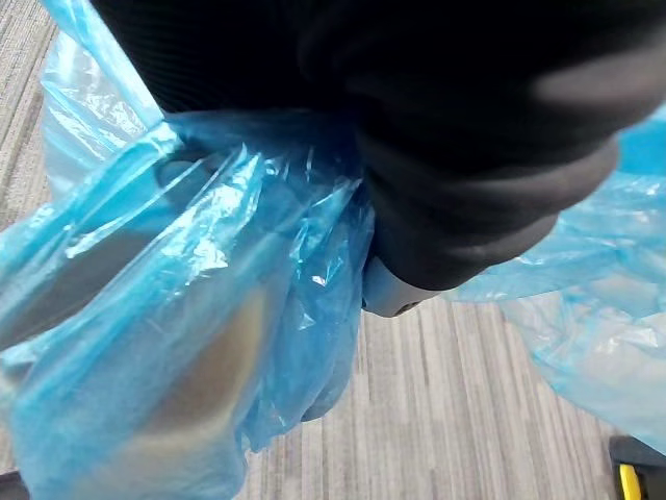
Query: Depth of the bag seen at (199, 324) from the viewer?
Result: 77 mm
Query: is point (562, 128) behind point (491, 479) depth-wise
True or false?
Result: false
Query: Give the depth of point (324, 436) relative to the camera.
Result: 636 mm
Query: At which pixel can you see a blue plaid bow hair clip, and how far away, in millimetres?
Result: blue plaid bow hair clip not visible
